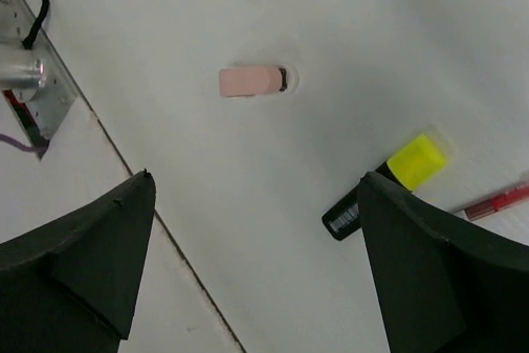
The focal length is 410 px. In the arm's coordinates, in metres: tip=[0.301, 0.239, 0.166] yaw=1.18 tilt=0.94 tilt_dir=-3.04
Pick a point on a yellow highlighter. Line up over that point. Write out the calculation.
Yellow highlighter: pixel (420, 159)
Going straight down, the gripper lands at: (391, 135)
Gap right in the picture ≈ 0.024 m
Gap up in the picture ≈ -0.014 m
Picture right, in the arm's axes = (cos(yaw), sin(yaw)) = (cos(1.18), sin(1.18)) = (0.381, 0.925)
Picture up, in the arm's axes = (-sin(yaw), cos(yaw)) = (-0.925, 0.381)
Move = gap right × picture right + gap up × picture up = 0.024 × (0.381, 0.925) + (-0.014) × (-0.925, 0.381) = (0.022, 0.017) m
Goal = tip + move = (0.301, 0.239) + (0.022, 0.017) = (0.323, 0.256) m
Distance to move = √(0.022² + 0.017²) = 0.028 m
Lined up to begin with (within 0.02 m)? 0.028 ≥ 0.02, so no
